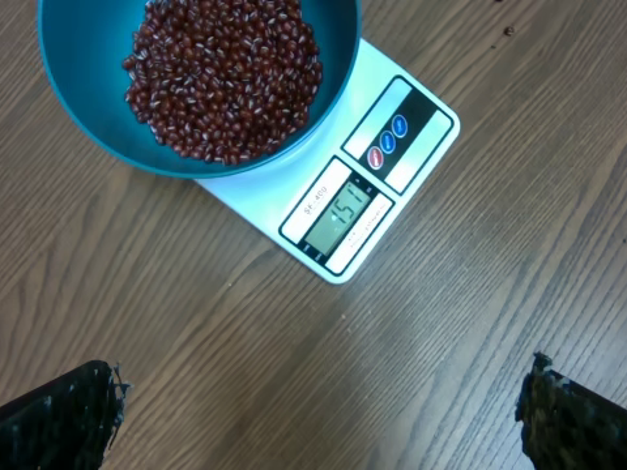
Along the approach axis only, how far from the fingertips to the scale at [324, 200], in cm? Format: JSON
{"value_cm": 20.9}
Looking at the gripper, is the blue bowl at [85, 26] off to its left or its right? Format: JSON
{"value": "left"}
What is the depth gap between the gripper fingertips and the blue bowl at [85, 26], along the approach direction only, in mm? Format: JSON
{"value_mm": 203}
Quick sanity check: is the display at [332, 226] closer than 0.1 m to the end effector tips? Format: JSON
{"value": false}
